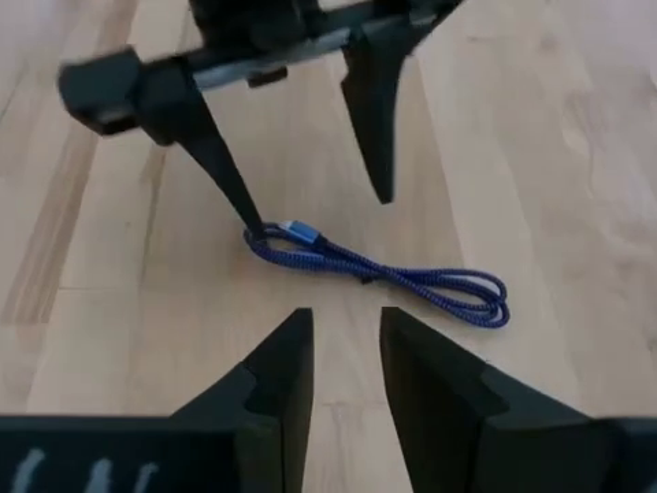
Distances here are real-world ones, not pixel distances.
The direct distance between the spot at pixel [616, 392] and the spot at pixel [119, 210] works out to 29.4 cm.
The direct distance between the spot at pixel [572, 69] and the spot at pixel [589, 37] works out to 4.9 cm.
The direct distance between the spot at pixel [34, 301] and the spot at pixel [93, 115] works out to 11.6 cm.
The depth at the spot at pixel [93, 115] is 18.1 cm.
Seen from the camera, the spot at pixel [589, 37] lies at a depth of 38.7 cm.
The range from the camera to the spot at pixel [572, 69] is 36.4 cm.
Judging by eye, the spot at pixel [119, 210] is 26.4 cm from the camera.
